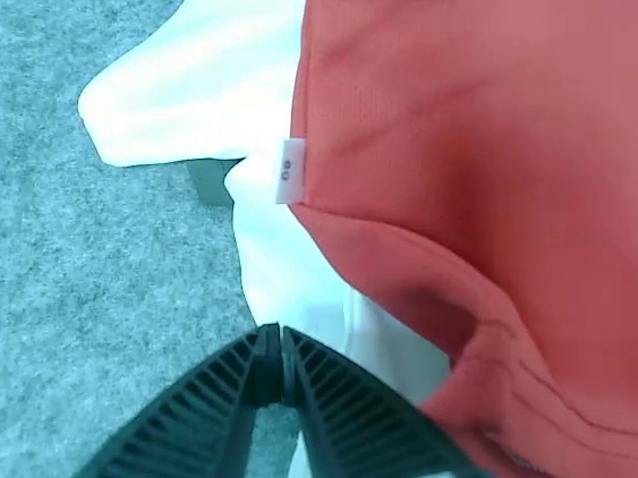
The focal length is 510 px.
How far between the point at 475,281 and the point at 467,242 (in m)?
0.018

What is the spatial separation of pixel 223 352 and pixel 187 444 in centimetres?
3.0

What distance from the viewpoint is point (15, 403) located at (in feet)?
0.500

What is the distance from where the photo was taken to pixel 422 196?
14.8 cm

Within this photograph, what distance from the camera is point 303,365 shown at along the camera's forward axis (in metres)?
0.111

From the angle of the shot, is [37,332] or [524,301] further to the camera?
[37,332]

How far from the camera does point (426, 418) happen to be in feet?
0.304

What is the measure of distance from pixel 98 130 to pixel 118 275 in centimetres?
4.7

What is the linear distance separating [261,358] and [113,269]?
0.077 m

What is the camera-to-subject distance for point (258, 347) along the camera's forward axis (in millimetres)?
119

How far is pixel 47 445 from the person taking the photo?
0.487 ft

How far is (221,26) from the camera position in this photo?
16.9 cm

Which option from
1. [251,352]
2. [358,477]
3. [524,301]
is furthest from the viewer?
[524,301]

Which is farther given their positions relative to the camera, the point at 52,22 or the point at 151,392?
the point at 52,22

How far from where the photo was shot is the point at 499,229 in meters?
0.143

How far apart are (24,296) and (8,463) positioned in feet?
0.166

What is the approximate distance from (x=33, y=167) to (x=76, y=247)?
3.6cm

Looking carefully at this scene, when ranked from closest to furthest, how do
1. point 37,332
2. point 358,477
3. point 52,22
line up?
point 358,477 < point 37,332 < point 52,22

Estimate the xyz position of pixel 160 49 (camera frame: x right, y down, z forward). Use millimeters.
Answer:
(-51, -61, 166)

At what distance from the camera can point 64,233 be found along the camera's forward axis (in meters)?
0.173

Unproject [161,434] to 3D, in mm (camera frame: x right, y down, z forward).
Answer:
(-28, 34, 89)

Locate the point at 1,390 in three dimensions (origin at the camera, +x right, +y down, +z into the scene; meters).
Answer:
(-0.097, 0.046, 0.154)
